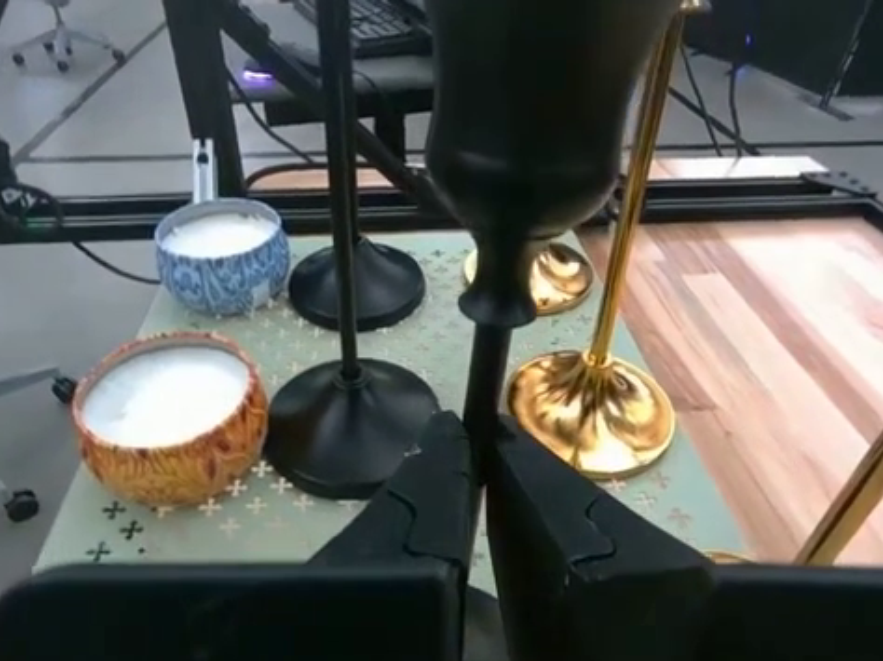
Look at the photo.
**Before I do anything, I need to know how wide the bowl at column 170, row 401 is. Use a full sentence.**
For the bowl at column 170, row 401, the width is 6.0 centimeters.

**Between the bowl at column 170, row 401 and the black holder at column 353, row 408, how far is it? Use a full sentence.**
The black holder at column 353, row 408 and the bowl at column 170, row 401 are 6.2 centimeters apart.

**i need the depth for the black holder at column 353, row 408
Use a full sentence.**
Looking through the camera, the black holder at column 353, row 408 is about 21.8 centimeters away.

